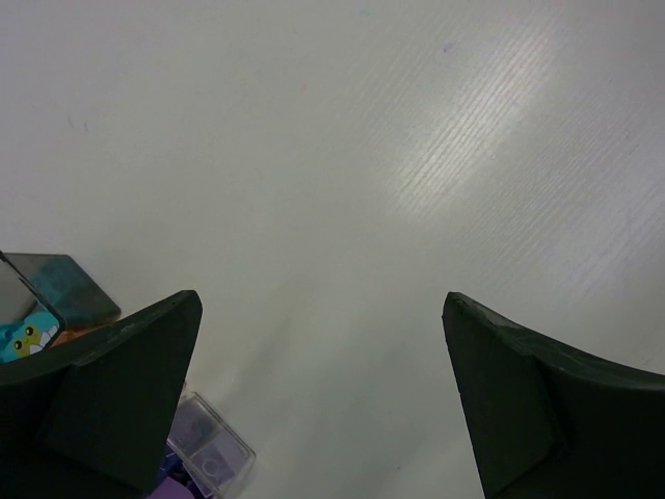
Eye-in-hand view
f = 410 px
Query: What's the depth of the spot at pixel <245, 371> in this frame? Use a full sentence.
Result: Measured from the camera, the spot at pixel <245, 371> is 31.5 cm away.
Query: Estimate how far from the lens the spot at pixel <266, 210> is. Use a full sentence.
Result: Seen from the camera, the spot at pixel <266, 210> lies at a depth of 31.3 cm.
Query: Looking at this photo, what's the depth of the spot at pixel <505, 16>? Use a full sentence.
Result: The image puts the spot at pixel <505, 16> at a depth of 28.4 cm.
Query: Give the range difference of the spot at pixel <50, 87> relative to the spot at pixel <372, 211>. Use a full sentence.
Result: The depth offset of the spot at pixel <50, 87> relative to the spot at pixel <372, 211> is 4.6 cm.
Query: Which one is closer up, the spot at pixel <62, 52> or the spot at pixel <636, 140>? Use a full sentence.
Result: Of the spot at pixel <62, 52> and the spot at pixel <636, 140>, the lower depth value goes to the spot at pixel <636, 140>.
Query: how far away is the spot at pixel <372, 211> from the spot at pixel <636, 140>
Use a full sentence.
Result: The 3D distance between the spot at pixel <636, 140> and the spot at pixel <372, 211> comes to 18.3 cm.
